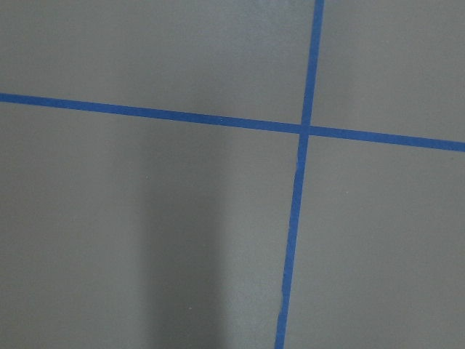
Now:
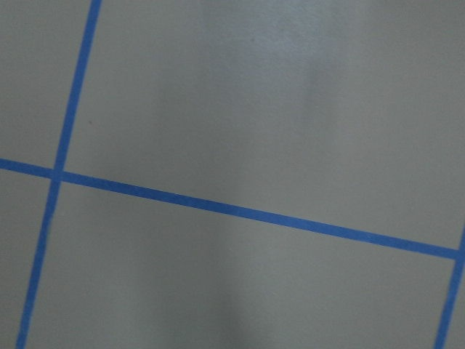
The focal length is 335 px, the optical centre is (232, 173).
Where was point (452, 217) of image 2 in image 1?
[289, 96]
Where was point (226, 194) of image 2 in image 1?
[95, 95]
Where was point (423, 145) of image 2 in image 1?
[257, 36]
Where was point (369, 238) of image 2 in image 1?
[219, 122]
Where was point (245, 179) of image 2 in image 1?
[110, 81]
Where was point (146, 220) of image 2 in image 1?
[32, 123]
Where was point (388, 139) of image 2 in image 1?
[227, 34]
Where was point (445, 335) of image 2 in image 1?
[294, 202]
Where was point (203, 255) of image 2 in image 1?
[80, 149]
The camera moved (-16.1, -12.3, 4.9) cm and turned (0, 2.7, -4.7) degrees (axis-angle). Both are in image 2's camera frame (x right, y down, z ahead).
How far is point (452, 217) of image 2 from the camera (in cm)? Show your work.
Same point in image 1: (289, 96)
Lens distortion: small
Without the rotation = (289, 96) rotated by (0, -2.7, 4.7) degrees = (279, 101)
Disparity in x = 279 - 452 = -173 px
Pixels from centre = 279 - 232 = 47 px
Depth = (focal length * move right - pixels from centre * move ahead) / disparity = (335 * (-16.1) - 47 * 4.9) / (-173) = (-5393.5 - 230.3) / (-173) = -5623.8 / (-173) = 32.5 cm
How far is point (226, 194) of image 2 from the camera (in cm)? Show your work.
Same point in image 1: (95, 95)
Lens distortion: small
Without the rotation = (95, 95) rotated by (0, -2.7, 4.7) degrees = (83, 82)
Disparity in x = 83 - 226 = -143 px
Pixels from centre = 83 - 232 = -149 px
Depth = (focal length * move right - pixels from centre * move ahead) / disparity = (335 * (-16.1) - (-149) * 4.9) / (-143) = (-5393.5 - (-730.1)) / (-143) = -4663.4 / (-143) = 32.6 cm
